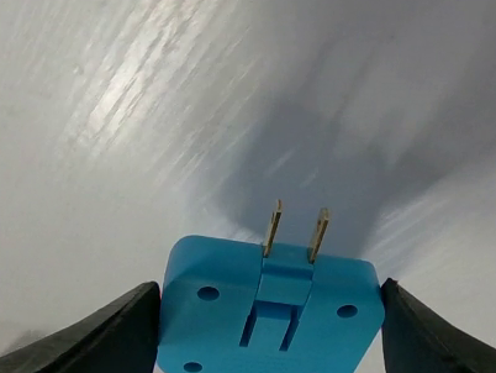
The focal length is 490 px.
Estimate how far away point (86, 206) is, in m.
0.19
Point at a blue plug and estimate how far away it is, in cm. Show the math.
Location: (275, 318)
Endpoints: (165, 287), (382, 305)
Size in pixels = sqrt((382 - 165)**2 + (305 - 287)**2) = 218 px
Physical size ~ 6.0 cm
Depth = focal length * physical size / size in pixels = 490 * 6.0 / 218 = 13.5 cm
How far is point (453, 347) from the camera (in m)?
0.09
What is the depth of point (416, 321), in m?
0.11
